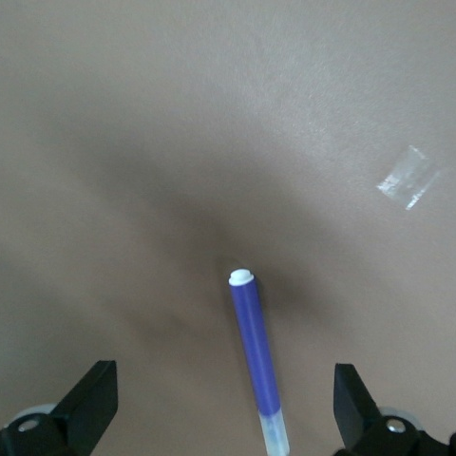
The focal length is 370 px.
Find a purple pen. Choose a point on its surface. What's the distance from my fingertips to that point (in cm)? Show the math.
Where the fingertips would meet: at (226, 371), depth ≈ 16.4 cm
Purple pen: at (243, 287), depth ≈ 21.9 cm
Forward = object depth - fingertip depth = 21.9 - 16.4 = 5.5 cm
Right of the fingertips ≈ 0.7 cm
Down from the fingertips ≈ -2.9 cm
Distance = √(forward² + right² + down²) = √(5.5² + 0.7² + (-2.9)²) = 6.3 cm
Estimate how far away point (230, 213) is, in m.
0.216
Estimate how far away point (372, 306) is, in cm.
22.3
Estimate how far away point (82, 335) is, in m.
0.244
